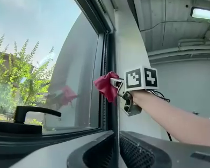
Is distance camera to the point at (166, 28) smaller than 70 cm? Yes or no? no
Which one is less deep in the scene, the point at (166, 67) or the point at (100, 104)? the point at (100, 104)
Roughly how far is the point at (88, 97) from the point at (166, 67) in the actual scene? 229.6 cm
